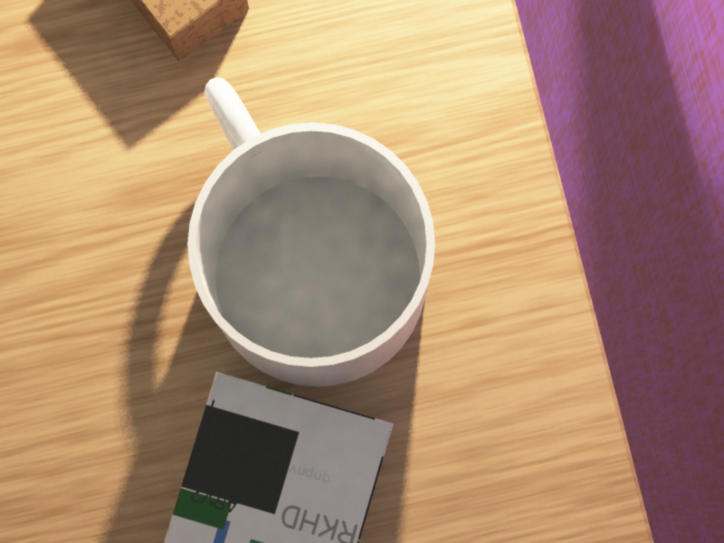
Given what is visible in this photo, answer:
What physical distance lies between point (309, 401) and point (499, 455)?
0.085 m

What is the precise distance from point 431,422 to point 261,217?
0.111m

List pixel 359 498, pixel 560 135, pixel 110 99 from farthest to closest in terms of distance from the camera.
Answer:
pixel 560 135, pixel 110 99, pixel 359 498

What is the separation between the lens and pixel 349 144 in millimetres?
666

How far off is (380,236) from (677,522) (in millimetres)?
374

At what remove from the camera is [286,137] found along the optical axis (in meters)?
0.659

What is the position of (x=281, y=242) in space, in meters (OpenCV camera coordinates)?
(-0.033, -0.012, 0.735)

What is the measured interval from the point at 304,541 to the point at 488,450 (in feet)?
0.289

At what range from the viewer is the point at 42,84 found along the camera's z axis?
0.749 meters

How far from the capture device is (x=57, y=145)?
29.34 inches

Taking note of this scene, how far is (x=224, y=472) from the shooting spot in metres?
0.696

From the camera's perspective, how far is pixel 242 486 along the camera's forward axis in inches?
27.39

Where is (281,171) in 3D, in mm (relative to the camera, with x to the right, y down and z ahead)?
(-33, -41, 716)

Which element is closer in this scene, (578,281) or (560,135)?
(578,281)

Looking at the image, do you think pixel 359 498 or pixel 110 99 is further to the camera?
pixel 110 99

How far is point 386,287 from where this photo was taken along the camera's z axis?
28.81 inches

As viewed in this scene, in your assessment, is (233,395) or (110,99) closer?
(233,395)

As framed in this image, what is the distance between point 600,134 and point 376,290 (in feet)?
0.962

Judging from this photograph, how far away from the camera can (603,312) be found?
3.655ft

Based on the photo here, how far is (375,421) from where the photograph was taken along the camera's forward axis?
69.9cm

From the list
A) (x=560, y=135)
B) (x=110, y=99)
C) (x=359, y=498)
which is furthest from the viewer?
(x=560, y=135)

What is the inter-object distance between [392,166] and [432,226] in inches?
1.12

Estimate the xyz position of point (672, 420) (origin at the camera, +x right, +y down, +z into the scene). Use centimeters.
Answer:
(17.0, 8.2, 96.5)
